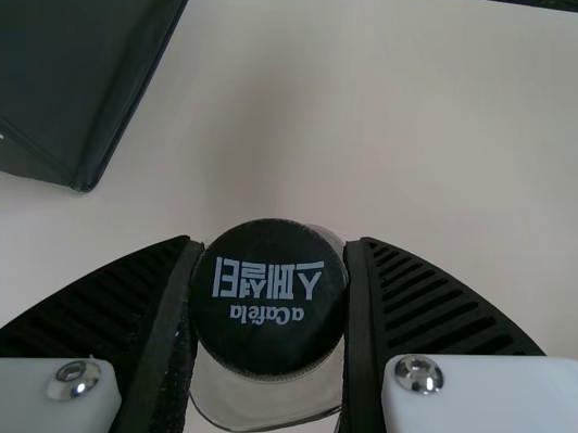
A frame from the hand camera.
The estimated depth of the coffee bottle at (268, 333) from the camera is 9.9 centimetres.
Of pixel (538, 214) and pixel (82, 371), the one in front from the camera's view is pixel (82, 371).
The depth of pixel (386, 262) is 11.2 centimetres.
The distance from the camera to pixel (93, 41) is 32.0 centimetres.
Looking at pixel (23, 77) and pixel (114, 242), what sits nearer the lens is pixel (23, 77).
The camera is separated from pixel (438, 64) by 36.8 centimetres.
